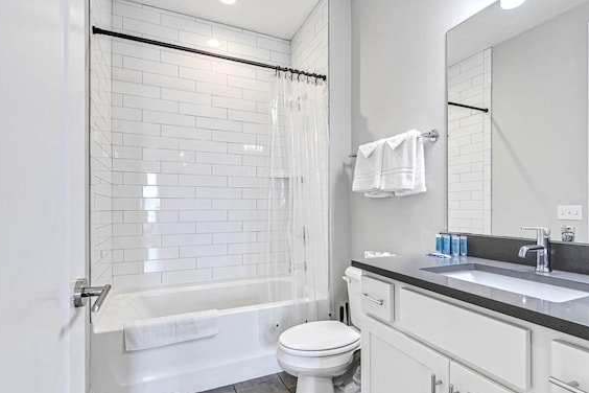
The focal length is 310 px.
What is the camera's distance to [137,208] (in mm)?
2588

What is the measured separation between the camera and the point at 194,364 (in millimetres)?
1983

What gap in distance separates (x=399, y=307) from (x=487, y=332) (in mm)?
353

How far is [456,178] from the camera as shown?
160 cm

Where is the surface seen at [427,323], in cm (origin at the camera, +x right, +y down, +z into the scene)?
(44, 42, 101)

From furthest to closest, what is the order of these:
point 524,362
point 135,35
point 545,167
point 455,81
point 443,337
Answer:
point 135,35 > point 455,81 > point 545,167 > point 443,337 > point 524,362

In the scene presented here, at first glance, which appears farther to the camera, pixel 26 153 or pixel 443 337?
pixel 443 337

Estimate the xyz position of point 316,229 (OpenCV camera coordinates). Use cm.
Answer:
(17, 24, 230)

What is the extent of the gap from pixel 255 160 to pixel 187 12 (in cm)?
137

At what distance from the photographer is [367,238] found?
7.50ft

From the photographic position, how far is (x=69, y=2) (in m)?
0.72

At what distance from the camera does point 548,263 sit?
115cm

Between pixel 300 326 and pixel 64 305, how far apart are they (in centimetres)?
146

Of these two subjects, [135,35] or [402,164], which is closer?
[402,164]

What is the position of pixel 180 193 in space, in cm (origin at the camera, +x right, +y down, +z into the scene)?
(-98, -2, 274)

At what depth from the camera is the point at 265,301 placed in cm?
274

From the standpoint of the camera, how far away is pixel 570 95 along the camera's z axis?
1.16m

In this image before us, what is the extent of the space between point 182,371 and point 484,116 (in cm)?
222

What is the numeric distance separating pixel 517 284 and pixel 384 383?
625mm

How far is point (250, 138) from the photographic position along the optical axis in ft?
9.90

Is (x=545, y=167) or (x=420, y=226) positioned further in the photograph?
(x=420, y=226)

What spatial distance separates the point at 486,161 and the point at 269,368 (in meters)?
1.86

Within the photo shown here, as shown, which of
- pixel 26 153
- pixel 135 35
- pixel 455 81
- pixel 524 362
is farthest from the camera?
pixel 135 35
